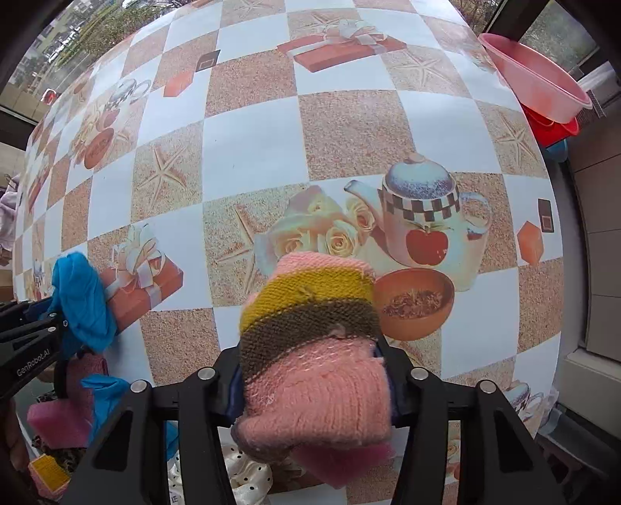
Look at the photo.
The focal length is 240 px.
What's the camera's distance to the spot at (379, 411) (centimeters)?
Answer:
Approximately 6.4 cm.
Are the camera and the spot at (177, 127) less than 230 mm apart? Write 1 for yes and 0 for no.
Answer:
1
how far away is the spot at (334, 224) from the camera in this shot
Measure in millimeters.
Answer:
Approximately 127 mm.
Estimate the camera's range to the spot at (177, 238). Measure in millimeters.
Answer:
Approximately 133 mm.
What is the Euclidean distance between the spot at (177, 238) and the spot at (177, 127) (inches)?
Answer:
Approximately 3.4 in.
